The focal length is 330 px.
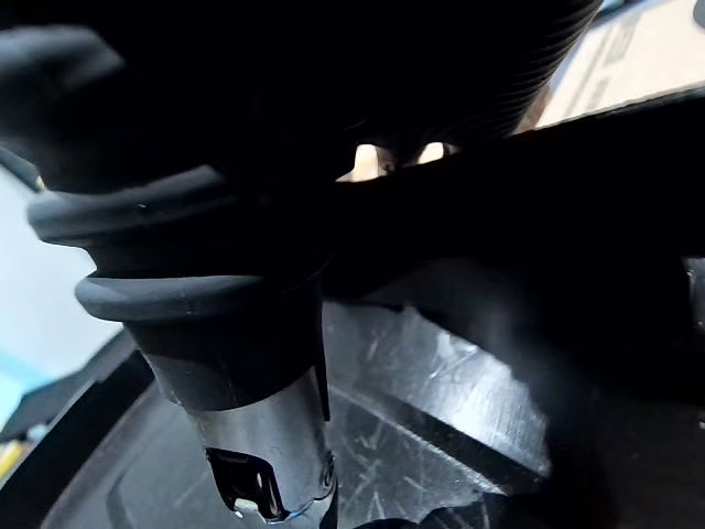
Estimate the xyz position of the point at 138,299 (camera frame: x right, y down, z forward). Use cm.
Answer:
(-4.0, 0.4, 6.5)

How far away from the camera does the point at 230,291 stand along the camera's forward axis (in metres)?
0.07

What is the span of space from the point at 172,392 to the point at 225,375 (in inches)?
0.47

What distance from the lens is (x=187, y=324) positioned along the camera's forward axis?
0.220 ft

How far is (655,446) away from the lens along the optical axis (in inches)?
5.56

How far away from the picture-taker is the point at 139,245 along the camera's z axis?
60mm

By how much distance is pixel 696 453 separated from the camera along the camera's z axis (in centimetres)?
12.0

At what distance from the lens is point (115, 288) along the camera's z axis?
0.07m

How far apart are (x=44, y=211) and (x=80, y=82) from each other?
0.03 m

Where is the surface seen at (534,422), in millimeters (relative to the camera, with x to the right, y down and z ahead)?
(97, 73, 170)

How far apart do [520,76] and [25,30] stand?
0.08 metres

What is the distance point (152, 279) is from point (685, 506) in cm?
16.3

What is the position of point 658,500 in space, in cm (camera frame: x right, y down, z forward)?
(11.8, 8.4, 12.2)

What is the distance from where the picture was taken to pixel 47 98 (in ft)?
0.14

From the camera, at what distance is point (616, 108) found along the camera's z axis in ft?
0.33

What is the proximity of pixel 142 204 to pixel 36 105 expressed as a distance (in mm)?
18

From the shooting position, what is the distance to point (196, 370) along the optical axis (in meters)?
0.07
